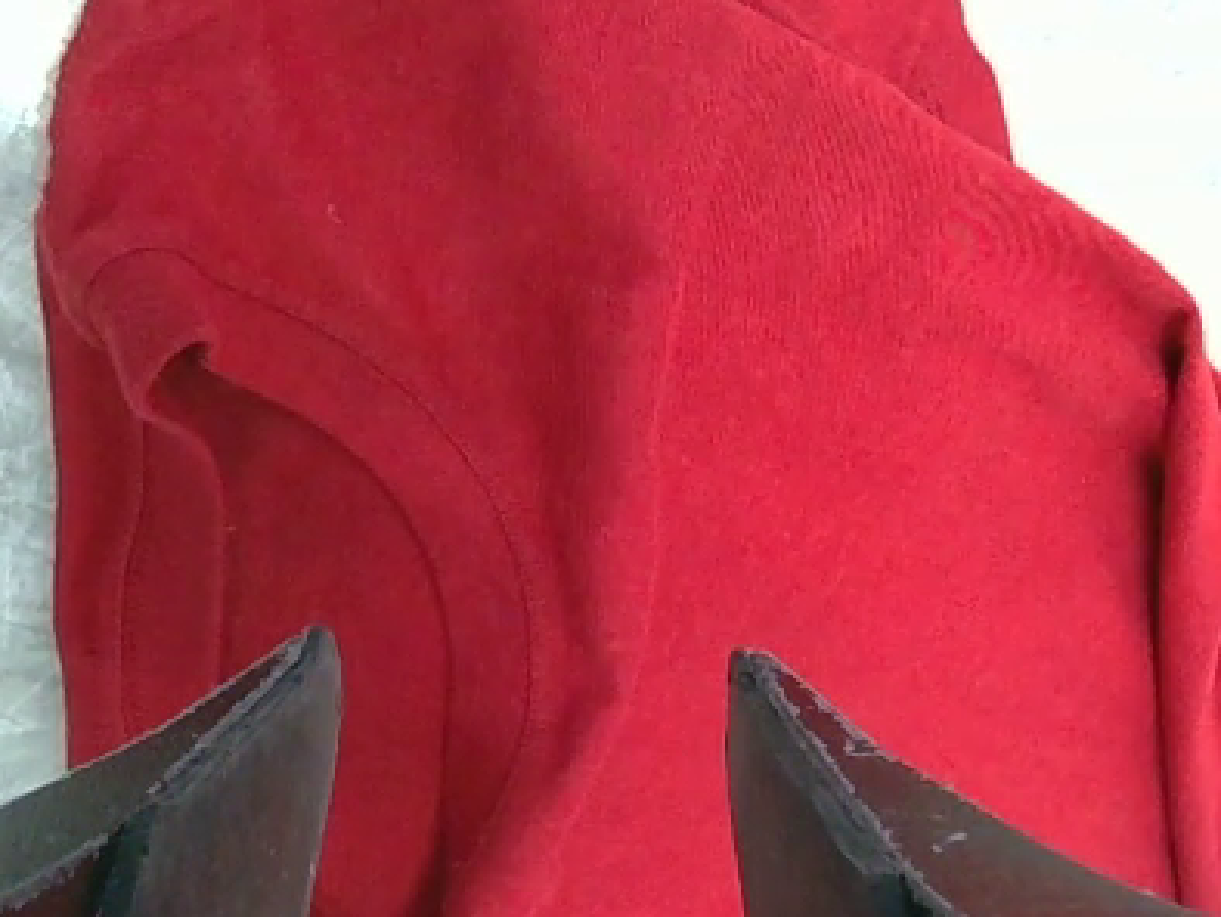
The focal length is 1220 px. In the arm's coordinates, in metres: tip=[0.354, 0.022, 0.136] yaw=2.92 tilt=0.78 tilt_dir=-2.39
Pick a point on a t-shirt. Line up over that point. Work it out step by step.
T-shirt: at (571, 305)
Where the gripper would land: (274, 478)
Gap right in the picture ≈ 0.060 m
Gap up in the picture ≈ 0.035 m
Picture right, in the arm's axes = (cos(yaw), sin(yaw)) = (cos(2.92), sin(2.92)) = (-0.976, 0.220)
Picture up, in the arm's axes = (-sin(yaw), cos(yaw)) = (-0.220, -0.976)
Move = gap right × picture right + gap up × picture up = 0.060 × (-0.976, 0.220) + 0.035 × (-0.220, -0.976) = (-0.066, -0.021) m
Target = tip + move = (0.354, 0.022) + (-0.066, -0.021) = (0.288, 0.001) m
Distance to move = √((-0.066)² + (-0.021)²) = 0.069 m
Lined up before moving (within 0.02 m)? 0.069 ≥ 0.02, so no
